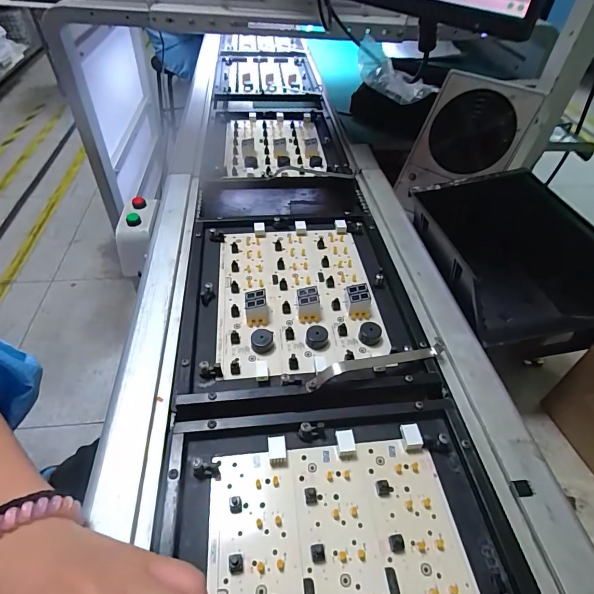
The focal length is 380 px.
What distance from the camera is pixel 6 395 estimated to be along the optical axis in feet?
1.077

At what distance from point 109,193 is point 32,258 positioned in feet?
2.694

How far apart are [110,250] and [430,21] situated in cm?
150.5

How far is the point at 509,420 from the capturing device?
0.308 m

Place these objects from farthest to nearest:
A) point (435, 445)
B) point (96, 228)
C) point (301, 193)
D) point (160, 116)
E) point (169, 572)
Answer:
point (160, 116) > point (96, 228) > point (301, 193) > point (435, 445) > point (169, 572)

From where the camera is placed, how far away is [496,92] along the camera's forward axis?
0.535 metres

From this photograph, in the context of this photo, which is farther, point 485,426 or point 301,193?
point 301,193

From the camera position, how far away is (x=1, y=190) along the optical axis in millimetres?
1885

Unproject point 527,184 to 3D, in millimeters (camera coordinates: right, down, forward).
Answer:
(292, -143, 479)

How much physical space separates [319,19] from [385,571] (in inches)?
35.32

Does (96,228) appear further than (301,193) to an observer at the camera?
Yes

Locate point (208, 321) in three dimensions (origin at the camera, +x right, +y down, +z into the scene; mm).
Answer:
(-88, 24, 380)

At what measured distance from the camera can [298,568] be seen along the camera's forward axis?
24.1 cm

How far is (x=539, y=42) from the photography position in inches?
35.51

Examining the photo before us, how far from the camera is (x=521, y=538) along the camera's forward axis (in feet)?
0.828

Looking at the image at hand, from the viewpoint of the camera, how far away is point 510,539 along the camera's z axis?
0.252 metres

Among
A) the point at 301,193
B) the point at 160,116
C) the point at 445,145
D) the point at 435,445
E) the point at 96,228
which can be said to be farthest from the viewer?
the point at 160,116

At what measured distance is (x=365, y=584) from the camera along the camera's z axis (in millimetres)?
236

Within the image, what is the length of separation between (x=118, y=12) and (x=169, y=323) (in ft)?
2.242

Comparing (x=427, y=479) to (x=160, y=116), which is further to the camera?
(x=160, y=116)

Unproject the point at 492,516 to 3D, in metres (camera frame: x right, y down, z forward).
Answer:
(0.136, 0.153, 0.263)

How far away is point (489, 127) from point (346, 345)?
39.8cm

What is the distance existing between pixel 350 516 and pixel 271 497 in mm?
57
